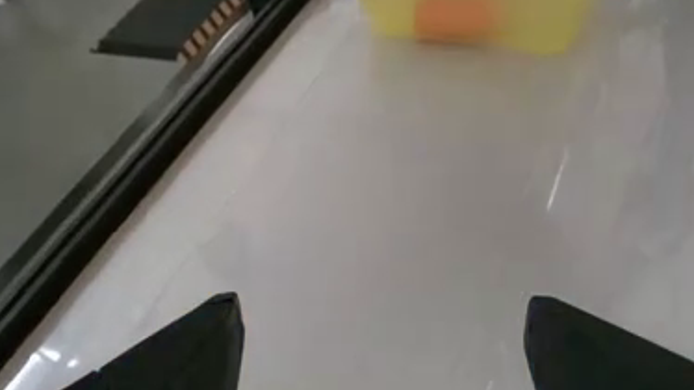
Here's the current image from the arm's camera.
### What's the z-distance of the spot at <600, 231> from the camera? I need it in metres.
0.350 m

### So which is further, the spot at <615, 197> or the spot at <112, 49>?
the spot at <112, 49>

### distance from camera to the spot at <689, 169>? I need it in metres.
0.367 m

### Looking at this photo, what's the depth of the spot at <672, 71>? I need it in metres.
0.426 m

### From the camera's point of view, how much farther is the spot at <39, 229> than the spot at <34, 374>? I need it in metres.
1.368 m

